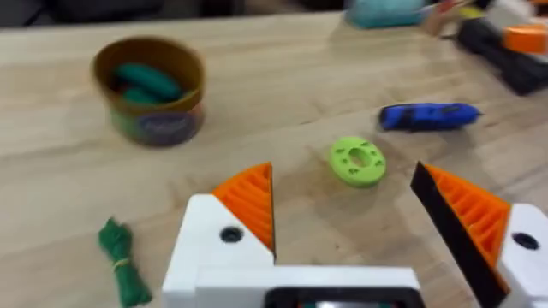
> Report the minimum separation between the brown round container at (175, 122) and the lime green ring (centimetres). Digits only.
20.0
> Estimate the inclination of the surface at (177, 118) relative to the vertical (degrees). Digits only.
4
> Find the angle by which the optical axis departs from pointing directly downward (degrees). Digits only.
38
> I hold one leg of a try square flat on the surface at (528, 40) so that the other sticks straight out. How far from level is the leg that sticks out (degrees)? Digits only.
2
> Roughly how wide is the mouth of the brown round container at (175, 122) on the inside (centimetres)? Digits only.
12.2
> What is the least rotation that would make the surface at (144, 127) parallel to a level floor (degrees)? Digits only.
86
